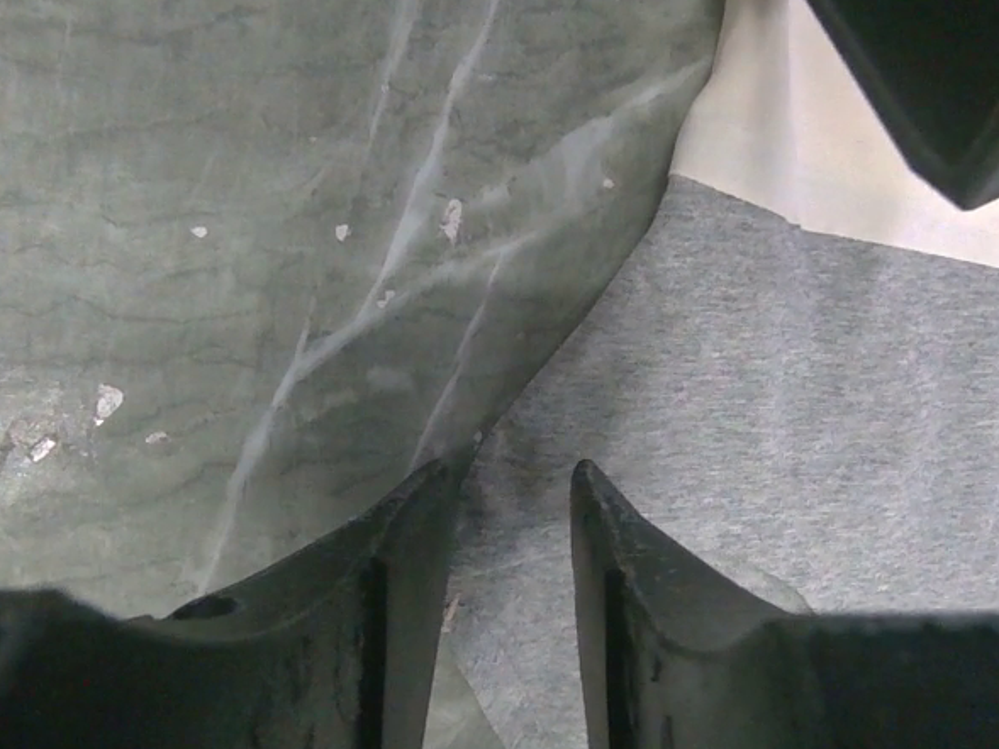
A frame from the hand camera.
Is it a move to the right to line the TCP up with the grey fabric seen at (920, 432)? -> yes
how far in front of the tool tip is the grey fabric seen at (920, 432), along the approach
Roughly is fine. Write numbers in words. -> four centimetres
